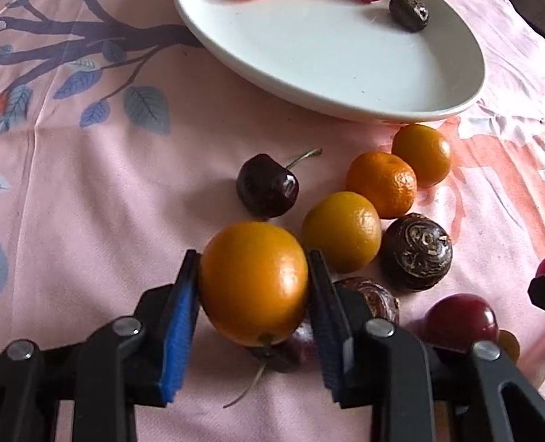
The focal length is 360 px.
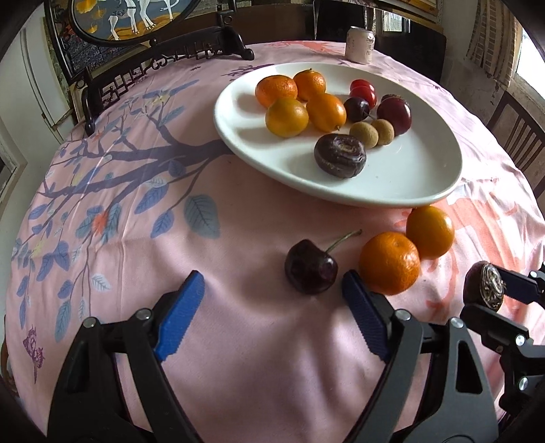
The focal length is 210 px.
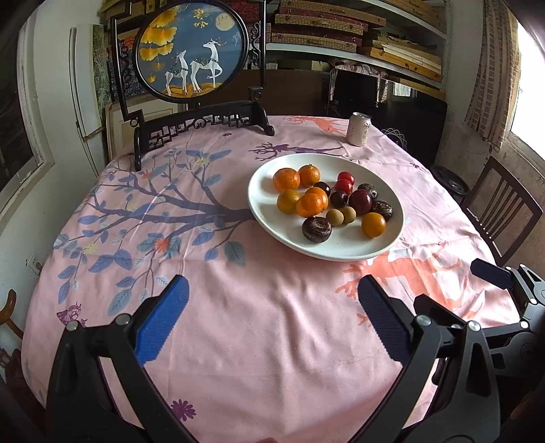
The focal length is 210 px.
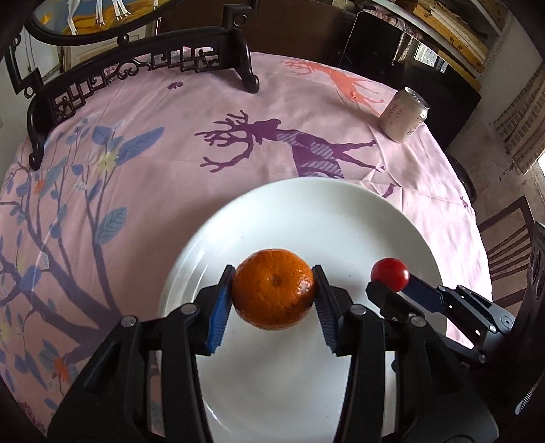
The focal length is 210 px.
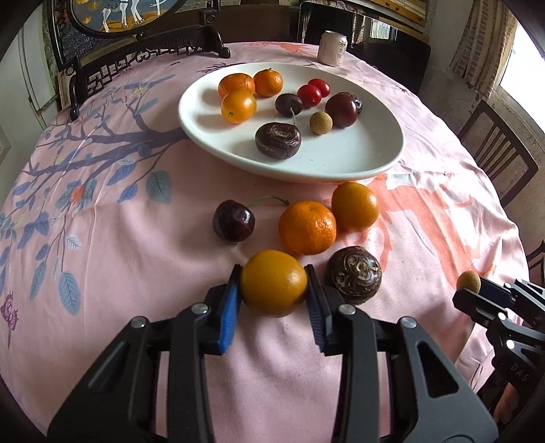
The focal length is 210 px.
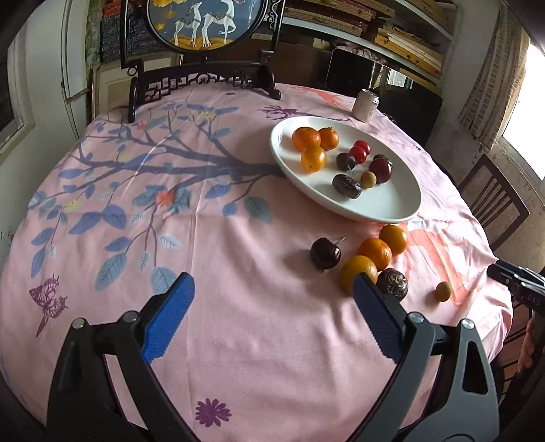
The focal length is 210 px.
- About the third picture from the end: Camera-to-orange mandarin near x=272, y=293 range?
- 9.3 cm
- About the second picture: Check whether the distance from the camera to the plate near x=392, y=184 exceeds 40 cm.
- No
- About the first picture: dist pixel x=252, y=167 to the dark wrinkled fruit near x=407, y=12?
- 22.6 cm
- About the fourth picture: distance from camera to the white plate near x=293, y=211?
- 17.3 cm
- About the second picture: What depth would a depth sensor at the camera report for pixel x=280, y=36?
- 79.5 cm
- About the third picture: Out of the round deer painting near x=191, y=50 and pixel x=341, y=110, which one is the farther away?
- Pixel x=341, y=110
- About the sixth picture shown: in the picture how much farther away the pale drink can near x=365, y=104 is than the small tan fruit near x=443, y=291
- 30.3 cm
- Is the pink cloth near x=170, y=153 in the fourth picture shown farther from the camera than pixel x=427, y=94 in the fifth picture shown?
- No
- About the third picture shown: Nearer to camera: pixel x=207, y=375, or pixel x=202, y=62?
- Pixel x=207, y=375
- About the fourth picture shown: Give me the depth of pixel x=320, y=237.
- 18.0 cm
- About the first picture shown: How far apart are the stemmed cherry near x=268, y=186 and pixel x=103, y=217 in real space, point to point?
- 8.2 cm
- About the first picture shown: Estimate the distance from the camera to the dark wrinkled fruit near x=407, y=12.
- 26.6 cm
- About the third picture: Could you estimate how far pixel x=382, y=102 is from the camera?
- 105.8 cm
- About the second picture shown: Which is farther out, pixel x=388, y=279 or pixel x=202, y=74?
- Pixel x=202, y=74
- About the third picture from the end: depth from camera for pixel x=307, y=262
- 17.0 cm
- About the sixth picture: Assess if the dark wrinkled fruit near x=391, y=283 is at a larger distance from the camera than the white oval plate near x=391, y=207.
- No
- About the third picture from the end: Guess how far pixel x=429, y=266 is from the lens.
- 16.8 cm
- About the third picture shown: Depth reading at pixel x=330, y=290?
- 23.6 cm
